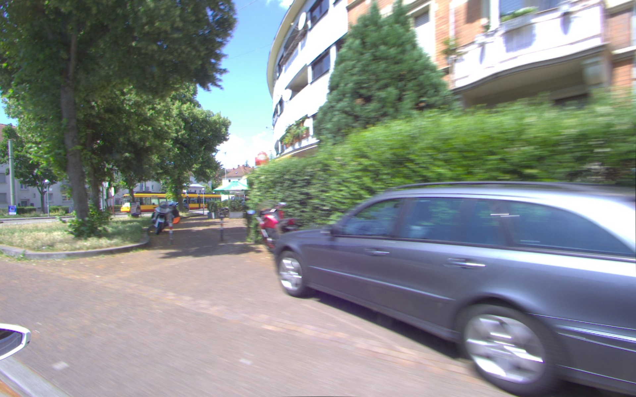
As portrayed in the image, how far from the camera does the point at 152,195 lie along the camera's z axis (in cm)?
5388

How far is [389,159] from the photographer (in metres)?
5.43

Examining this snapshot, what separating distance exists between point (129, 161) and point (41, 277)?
1096 centimetres

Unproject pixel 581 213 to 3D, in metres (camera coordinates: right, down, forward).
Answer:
(1.75, 0.06, 2.16)

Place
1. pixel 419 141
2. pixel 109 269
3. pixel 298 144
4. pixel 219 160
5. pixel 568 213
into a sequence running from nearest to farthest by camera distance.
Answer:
pixel 568 213, pixel 419 141, pixel 109 269, pixel 298 144, pixel 219 160

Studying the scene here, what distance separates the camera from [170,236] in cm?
1235

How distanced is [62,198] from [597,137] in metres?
71.1

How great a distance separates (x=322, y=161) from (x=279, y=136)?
17945 millimetres

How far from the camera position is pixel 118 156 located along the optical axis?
15134mm

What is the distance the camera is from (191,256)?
7744 mm

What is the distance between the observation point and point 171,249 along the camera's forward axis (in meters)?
8.73

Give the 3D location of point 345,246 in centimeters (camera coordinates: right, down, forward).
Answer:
(31, 46, 363)

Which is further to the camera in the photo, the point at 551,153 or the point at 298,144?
the point at 298,144

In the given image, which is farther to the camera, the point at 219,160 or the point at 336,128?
the point at 219,160

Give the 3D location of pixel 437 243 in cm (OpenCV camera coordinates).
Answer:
(107, 34, 294)

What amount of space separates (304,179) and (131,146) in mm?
11828

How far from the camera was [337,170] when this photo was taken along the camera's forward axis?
6221 mm

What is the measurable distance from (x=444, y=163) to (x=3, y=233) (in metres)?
13.6

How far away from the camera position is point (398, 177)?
17.5 feet

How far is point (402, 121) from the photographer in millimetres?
5407

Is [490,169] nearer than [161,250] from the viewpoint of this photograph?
Yes

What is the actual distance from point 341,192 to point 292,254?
84.0 inches

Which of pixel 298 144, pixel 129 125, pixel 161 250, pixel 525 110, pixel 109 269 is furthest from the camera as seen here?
pixel 298 144
